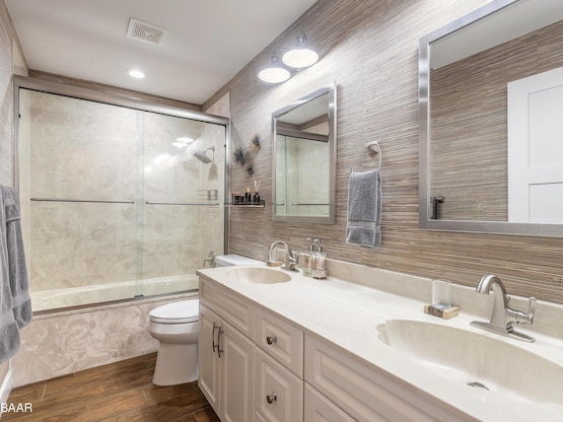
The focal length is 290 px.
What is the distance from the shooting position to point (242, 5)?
181 cm

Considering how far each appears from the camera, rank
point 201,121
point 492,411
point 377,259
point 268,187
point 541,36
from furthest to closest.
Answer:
point 201,121 → point 268,187 → point 377,259 → point 541,36 → point 492,411

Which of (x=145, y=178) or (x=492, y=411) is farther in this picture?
(x=145, y=178)

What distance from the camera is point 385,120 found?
54.7 inches

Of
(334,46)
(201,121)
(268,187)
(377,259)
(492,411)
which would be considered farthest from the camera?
(201,121)

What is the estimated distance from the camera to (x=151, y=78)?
9.15ft

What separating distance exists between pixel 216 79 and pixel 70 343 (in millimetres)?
2556

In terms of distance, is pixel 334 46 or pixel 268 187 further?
pixel 268 187

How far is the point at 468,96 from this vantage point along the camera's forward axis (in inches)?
43.7

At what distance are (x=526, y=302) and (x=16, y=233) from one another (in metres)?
2.08

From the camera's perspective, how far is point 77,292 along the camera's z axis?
2.72 m

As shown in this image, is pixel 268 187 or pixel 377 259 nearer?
pixel 377 259

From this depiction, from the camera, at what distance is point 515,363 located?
812 mm

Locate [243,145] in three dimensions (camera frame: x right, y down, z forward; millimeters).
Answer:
(-342, -593, 2641)

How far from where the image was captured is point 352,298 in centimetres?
125

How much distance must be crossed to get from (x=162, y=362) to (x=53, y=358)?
2.76ft

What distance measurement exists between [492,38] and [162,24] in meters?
1.94

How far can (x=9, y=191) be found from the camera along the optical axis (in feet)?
4.46

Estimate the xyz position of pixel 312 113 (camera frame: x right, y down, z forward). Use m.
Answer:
(0.20, -0.62, 1.85)

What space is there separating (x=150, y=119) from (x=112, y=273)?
5.17 feet

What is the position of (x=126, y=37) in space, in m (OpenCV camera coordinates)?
(-1.14, -1.27, 2.12)

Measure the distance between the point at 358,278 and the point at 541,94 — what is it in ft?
3.28

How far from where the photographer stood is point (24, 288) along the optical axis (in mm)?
1366
